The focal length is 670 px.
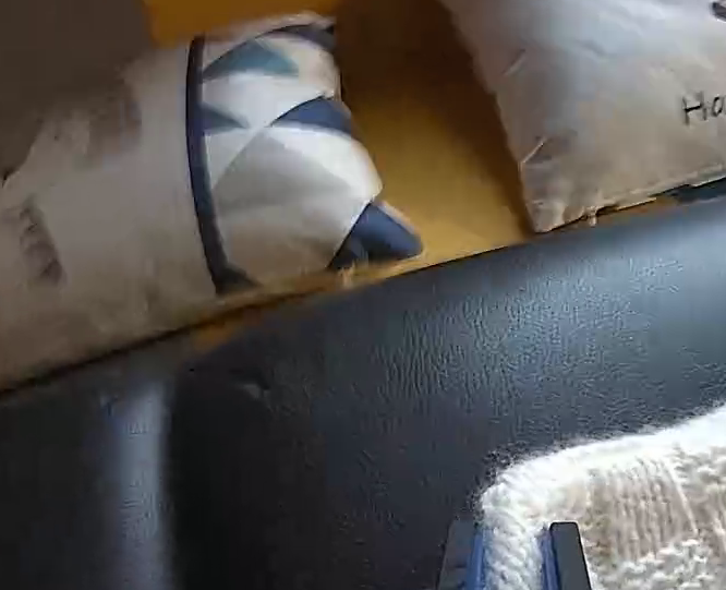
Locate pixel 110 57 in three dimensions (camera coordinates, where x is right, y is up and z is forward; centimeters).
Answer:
(-26.6, 24.1, 62.5)

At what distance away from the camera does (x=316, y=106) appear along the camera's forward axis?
0.501 metres

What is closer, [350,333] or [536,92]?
[350,333]

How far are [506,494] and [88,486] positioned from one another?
12.8 cm

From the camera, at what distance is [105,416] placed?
206 millimetres

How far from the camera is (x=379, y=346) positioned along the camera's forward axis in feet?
0.652

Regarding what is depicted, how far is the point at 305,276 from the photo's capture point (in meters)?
0.442

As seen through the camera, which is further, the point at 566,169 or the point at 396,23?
the point at 396,23

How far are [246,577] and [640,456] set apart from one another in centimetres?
10.4

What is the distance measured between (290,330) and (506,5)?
1.372 ft

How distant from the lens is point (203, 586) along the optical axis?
16.5 cm

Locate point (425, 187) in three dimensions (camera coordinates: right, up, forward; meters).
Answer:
(0.048, 0.086, 0.531)

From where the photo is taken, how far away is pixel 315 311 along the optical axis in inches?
8.46

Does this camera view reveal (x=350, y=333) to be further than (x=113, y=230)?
No

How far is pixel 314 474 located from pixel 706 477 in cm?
10.1

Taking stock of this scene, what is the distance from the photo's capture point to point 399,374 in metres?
0.191

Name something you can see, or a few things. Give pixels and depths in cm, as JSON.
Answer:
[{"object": "triangle-patterned cushion", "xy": [246, 163], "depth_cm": 45.0}]

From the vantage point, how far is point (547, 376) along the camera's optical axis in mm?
180
